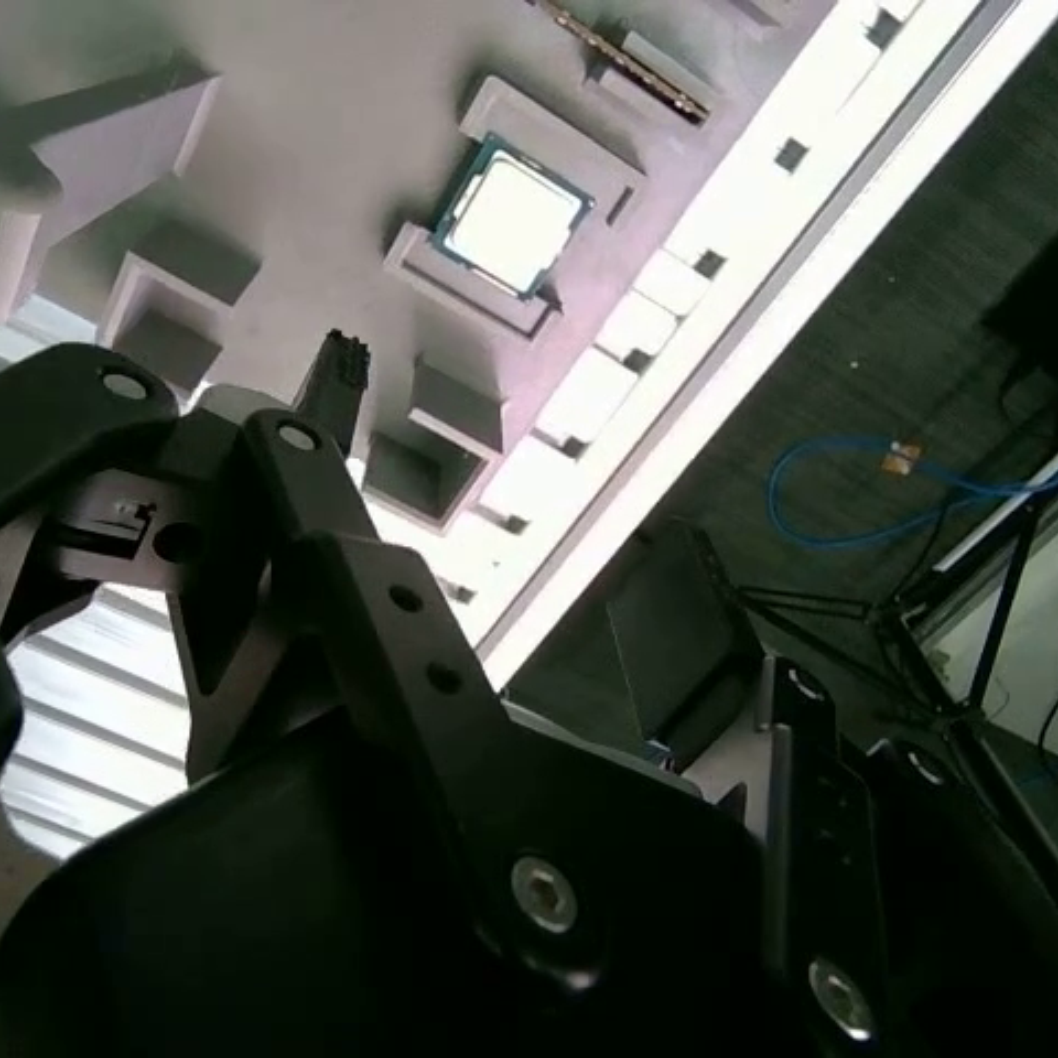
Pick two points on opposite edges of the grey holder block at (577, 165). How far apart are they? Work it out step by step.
Actual size ≈ 5.7 cm
Opposite edges: (472, 99), (635, 201)
Size in the image = sqrt((635 - 472)^2 + (201 - 99)^2) = 192 px
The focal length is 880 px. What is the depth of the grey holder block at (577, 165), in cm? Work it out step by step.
Distance from the camera = focal length * actual size / size in the image = 880 * 5.7 / 192 = 26.1 cm
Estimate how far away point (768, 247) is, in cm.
28.8
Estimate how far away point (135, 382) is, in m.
0.109
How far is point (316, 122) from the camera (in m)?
0.264
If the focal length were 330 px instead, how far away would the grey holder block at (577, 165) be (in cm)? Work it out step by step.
Distance from the camera = focal length * actual size / size in the image = 330 * 5.7 / 192 = 9.8 cm
